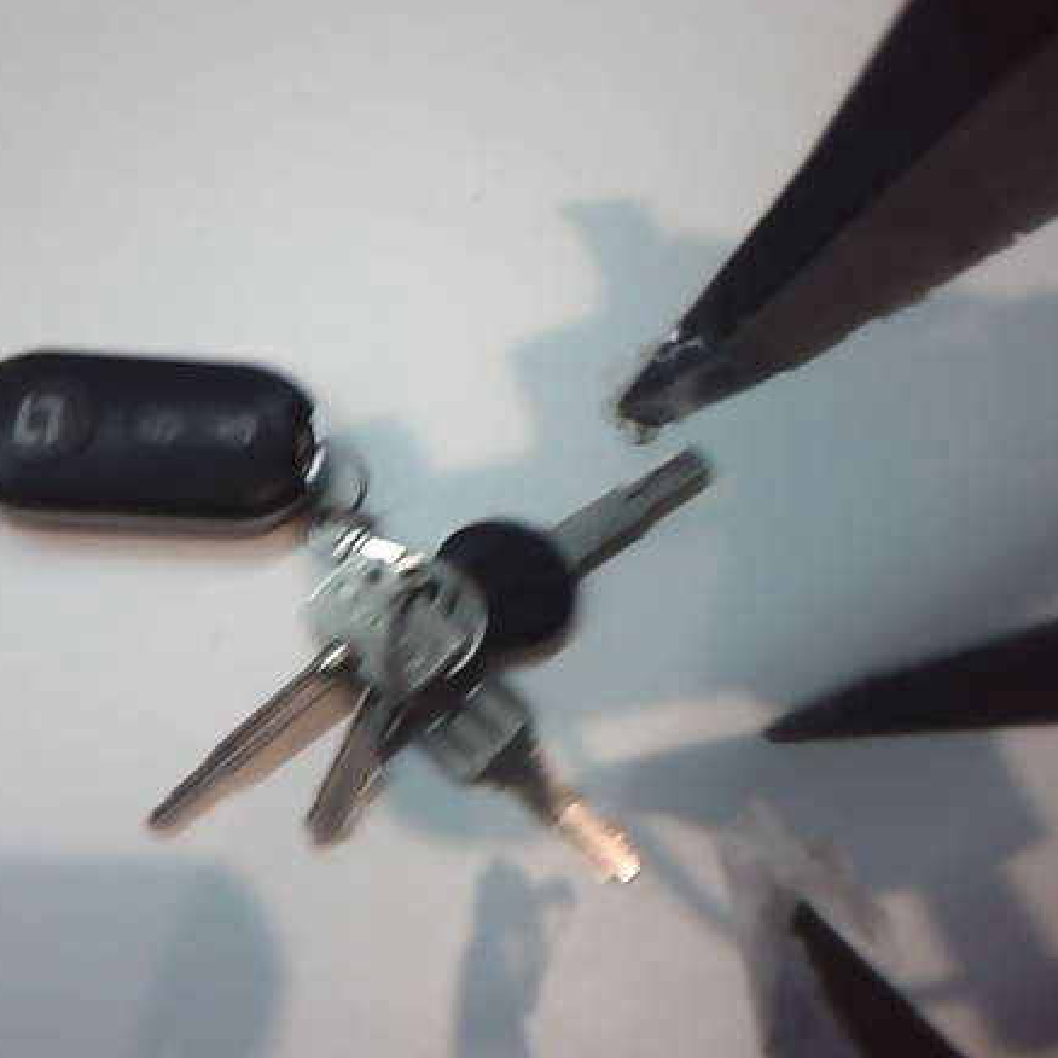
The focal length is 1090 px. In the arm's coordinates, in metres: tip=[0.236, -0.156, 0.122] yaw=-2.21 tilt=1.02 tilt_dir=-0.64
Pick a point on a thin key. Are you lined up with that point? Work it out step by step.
Thin key: pixel (329, 670)
Where the gripper would land if lowered straight down: (355, 1008)
Error right in the picture ≈ -0.008 m
Error up in the picture ≈ 0.055 m
Picture right, in the arm's axes = (cos(yaw), sin(yaw)) = (cos(-2.21), sin(-2.21)) = (-0.597, -0.803)
Picture up, in the arm's axes = (-sin(yaw), cos(yaw)) = (0.803, -0.597)
Move = error right · picture right + error up · picture up = -0.008 · (-0.597, -0.803) + 0.055 · (0.803, -0.597) = (0.049, -0.026) m
Target = tip + move = (0.236, -0.156) + (0.049, -0.026) = (0.285, -0.182) m
Distance to move = √(0.049² + (-0.026)²) = 0.055 m
Lined up (within 0.02 m)? 0.055 ≥ 0.02, so no
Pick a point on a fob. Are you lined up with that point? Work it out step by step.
Fob: pixel (61, 436)
Where the gripper would land if lowered straight down: (355, 1008)
Error right in the picture ≈ -0.058 m
Error up in the picture ≈ 0.091 m
Picture right, in the arm's axes = (cos(yaw), sin(yaw)) = (cos(-2.21), sin(-2.21)) = (-0.597, -0.803)
Picture up, in the arm's axes = (-sin(yaw), cos(yaw)) = (0.803, -0.597)
Move = error right · picture right + error up · picture up = -0.058 · (-0.597, -0.803) + 0.091 · (0.803, -0.597) = (0.108, -0.008) m
Target = tip + move = (0.236, -0.156) + (0.108, -0.008) = (0.344, -0.164) m
Distance to move = √(0.108² + (-0.008)²) = 0.108 m
Lined up (within 0.02 m)? 0.108 ≥ 0.02, so no
